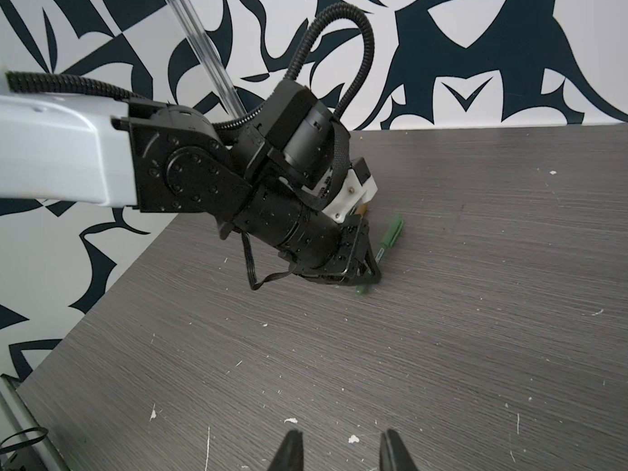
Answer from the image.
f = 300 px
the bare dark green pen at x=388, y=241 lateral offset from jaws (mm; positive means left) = -70
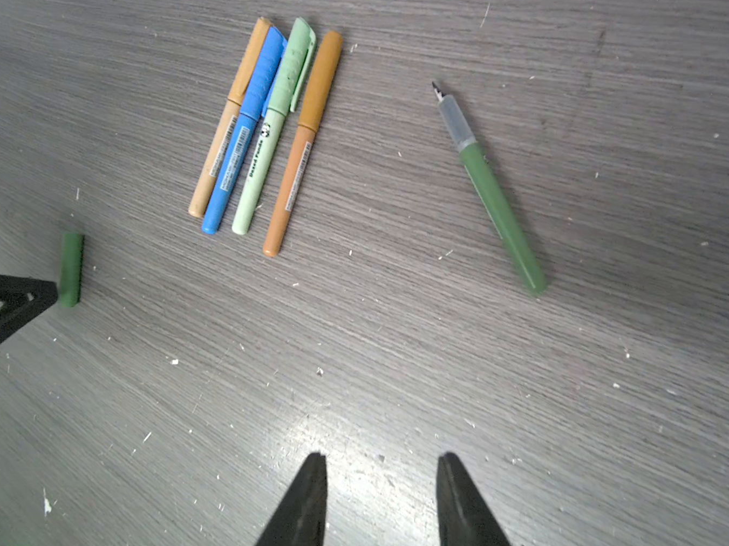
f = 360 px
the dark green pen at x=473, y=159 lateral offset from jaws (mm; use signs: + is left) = -50
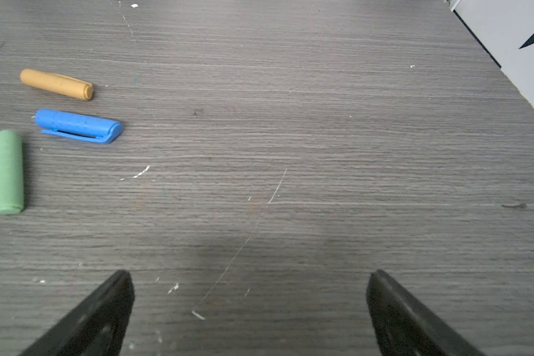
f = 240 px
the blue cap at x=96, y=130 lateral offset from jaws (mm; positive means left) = 108
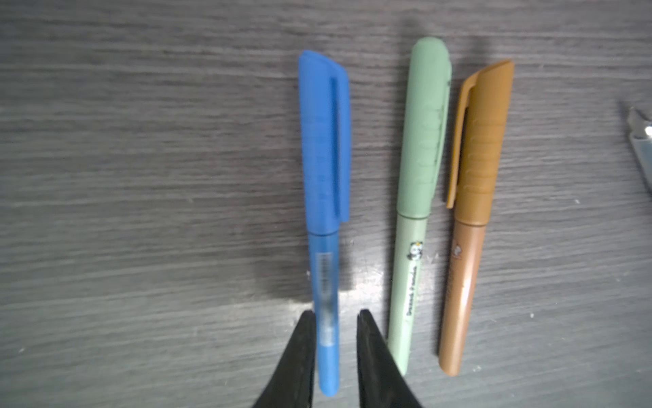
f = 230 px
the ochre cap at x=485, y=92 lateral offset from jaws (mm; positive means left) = -56
